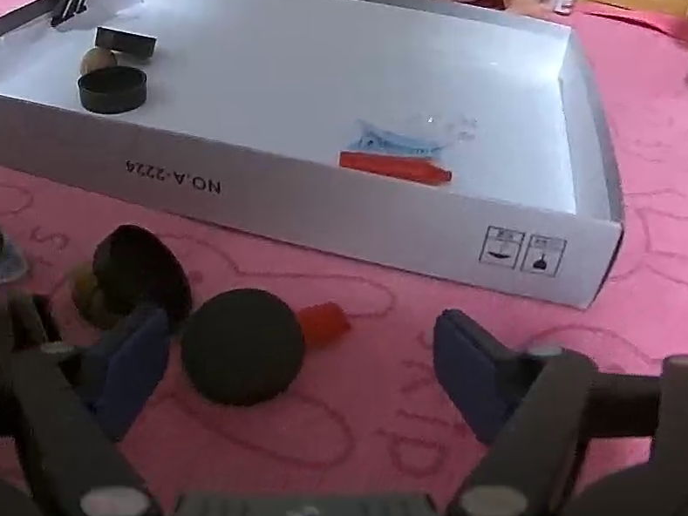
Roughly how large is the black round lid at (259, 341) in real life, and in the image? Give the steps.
True size ≈ 3.3 cm
Edges: (184, 367), (300, 328)
Size in pixels = √((300 − 184)² + (367 − 328)²) = 122 px
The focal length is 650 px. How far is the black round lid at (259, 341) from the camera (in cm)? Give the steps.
Distance from the camera = focal length × true size ÷ size in pixels = 650 × 3.3 ÷ 122 = 17.6 cm
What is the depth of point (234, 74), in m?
0.347
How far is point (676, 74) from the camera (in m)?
0.429
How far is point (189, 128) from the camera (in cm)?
29.4
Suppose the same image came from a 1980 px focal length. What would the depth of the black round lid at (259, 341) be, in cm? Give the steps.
Distance from the camera = focal length × true size ÷ size in pixels = 1980 × 3.3 ÷ 122 = 53.6 cm
